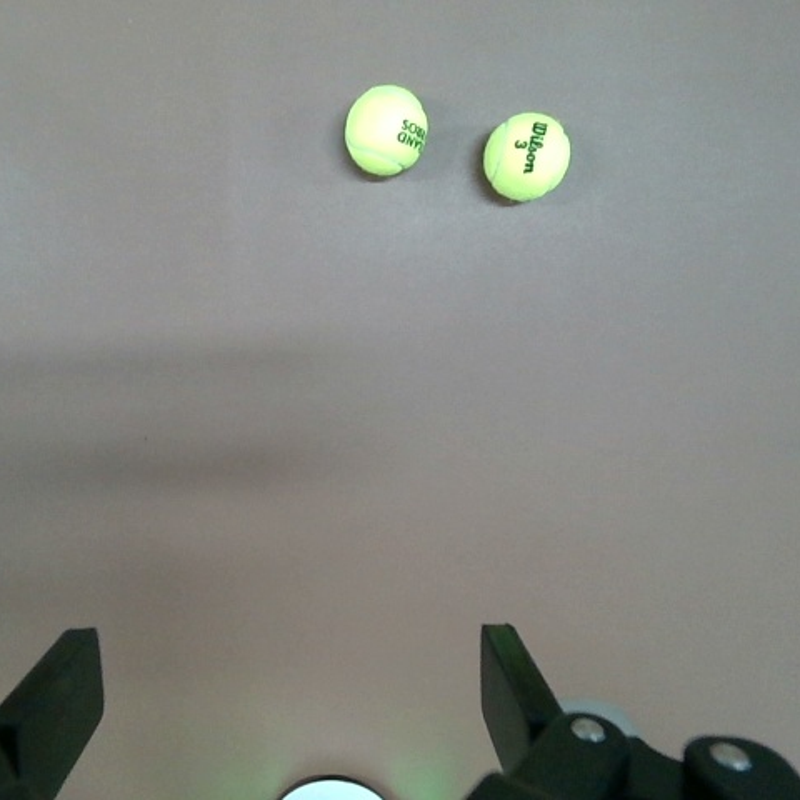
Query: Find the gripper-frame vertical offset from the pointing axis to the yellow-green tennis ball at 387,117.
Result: 24.3 cm up
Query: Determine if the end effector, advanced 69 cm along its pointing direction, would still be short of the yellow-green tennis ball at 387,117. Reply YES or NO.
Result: NO
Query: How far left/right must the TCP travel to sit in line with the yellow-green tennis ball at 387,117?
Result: 5.6 cm right
